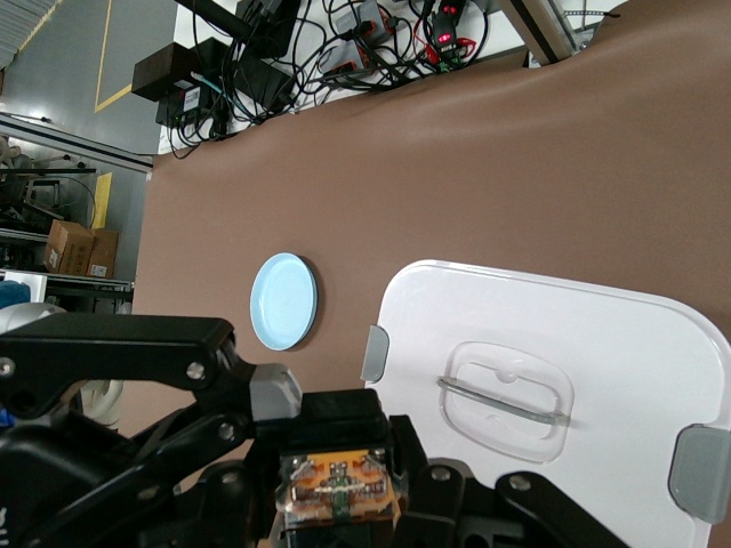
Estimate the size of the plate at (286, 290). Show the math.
Real size ≈ 18.0 cm
Edge pixels: (283, 254), (283, 349)
Size in pixels = 349 − 254 = 95 px
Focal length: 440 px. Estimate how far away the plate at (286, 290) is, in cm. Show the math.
Distance = focal length × real size ÷ size in pixels = 440 × 18.0 ÷ 95 = 83.4 cm
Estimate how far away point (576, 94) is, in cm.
54.9
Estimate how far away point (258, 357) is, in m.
0.880
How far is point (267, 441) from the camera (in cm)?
13.7
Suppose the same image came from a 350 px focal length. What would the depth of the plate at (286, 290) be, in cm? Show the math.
Distance = focal length × real size ÷ size in pixels = 350 × 18.0 ÷ 95 = 66.3 cm
